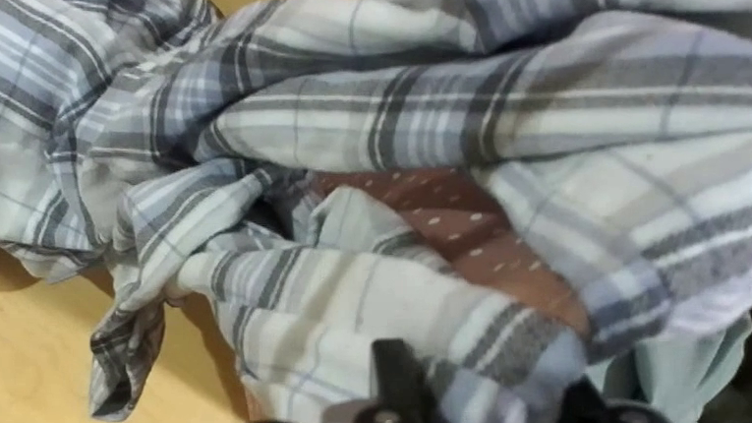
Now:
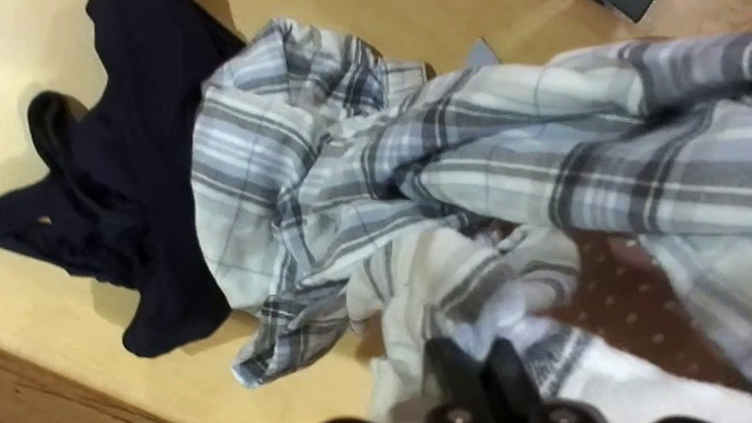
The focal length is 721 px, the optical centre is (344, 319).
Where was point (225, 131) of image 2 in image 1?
[1, 22]
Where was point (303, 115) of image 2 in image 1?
[103, 29]
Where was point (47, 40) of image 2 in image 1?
out of view
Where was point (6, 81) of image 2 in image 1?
out of view
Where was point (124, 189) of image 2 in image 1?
out of view
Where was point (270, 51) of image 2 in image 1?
out of view
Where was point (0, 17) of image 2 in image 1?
out of view
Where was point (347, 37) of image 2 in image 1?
out of view
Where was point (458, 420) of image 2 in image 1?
on the gripper
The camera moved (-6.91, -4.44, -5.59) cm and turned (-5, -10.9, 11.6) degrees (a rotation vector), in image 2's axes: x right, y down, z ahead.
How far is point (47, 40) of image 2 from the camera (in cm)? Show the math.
Same point in image 1: out of view, so can't triangulate
Depth ≈ 57.7 cm
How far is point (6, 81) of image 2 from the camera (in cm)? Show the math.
Same point in image 1: out of view, so can't triangulate
Depth ≈ 58.2 cm
